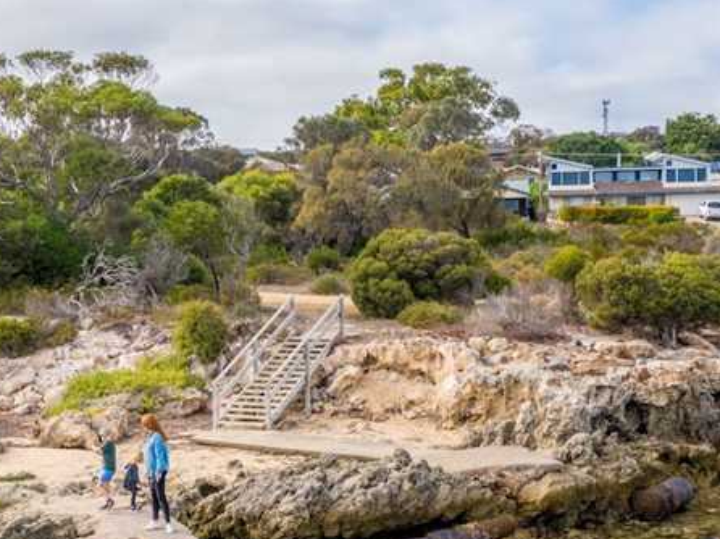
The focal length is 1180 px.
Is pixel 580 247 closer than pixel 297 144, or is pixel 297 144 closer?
pixel 580 247

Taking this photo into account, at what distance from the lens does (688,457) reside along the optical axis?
857 inches

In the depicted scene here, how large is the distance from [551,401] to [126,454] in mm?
7708

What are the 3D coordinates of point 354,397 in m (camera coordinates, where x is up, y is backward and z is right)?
(-2.69, -24.75, -0.12)

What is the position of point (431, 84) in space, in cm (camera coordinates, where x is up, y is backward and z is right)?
(1143, -7531, 441)

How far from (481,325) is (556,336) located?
201 centimetres

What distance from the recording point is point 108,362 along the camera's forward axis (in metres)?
28.0

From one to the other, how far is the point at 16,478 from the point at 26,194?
20.7 metres

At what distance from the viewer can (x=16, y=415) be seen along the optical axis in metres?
25.7

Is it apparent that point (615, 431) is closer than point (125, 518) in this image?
No

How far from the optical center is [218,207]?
40007 mm

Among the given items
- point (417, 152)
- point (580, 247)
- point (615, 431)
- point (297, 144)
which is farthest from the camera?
point (297, 144)

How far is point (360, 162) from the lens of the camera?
166ft

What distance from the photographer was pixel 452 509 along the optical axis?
56.9 ft

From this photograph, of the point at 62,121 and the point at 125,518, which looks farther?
the point at 62,121

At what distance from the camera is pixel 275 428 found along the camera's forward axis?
75.5 ft

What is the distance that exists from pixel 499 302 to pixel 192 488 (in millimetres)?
16148

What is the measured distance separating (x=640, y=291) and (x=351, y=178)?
17622 mm

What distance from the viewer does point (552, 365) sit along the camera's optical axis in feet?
81.1

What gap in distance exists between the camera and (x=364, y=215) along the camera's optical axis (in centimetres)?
4969

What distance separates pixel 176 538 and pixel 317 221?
35.8 metres

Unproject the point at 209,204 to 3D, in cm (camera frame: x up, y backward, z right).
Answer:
(214, -3896, -496)

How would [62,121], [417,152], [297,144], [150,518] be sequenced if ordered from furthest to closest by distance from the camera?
[297,144]
[417,152]
[62,121]
[150,518]
